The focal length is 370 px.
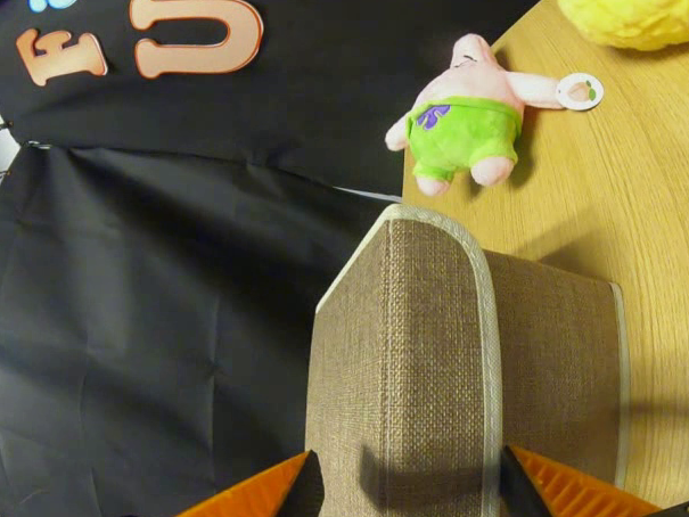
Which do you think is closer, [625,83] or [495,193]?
[625,83]

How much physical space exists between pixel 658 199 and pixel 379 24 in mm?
634

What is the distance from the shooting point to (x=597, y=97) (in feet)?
0.808

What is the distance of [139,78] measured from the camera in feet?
2.434

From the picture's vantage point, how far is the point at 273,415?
2.820 feet

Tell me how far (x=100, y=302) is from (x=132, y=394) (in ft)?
0.990

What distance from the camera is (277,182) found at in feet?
3.654

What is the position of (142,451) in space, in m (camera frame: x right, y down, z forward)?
(-0.564, 0.547, 0.756)

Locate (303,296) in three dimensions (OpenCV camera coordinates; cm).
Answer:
(-11.2, 11.5, 99.7)

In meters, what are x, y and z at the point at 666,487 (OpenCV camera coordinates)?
(0.209, 0.172, 0.129)

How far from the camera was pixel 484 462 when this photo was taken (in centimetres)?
11.8

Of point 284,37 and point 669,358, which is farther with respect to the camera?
point 284,37

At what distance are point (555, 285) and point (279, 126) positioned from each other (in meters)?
0.933

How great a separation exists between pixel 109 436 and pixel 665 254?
1170 millimetres

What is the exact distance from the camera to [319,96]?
836mm

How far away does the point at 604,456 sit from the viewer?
16.3cm

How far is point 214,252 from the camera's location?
3.286ft

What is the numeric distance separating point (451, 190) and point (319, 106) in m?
0.547

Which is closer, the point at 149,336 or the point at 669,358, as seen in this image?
the point at 669,358

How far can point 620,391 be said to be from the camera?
0.617 ft

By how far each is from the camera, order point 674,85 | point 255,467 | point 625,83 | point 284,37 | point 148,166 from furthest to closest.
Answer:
point 148,166
point 255,467
point 284,37
point 625,83
point 674,85

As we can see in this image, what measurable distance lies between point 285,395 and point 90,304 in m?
0.635

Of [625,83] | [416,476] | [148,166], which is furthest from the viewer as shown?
[148,166]
